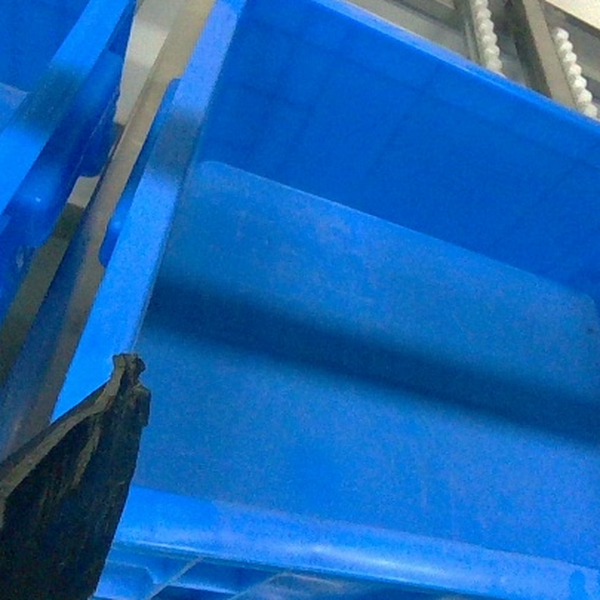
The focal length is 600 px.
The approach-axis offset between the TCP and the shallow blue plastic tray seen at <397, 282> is 13.1in.
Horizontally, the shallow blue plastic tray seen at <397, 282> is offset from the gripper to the right.
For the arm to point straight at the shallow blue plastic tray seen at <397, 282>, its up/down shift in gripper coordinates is 7.4in down.
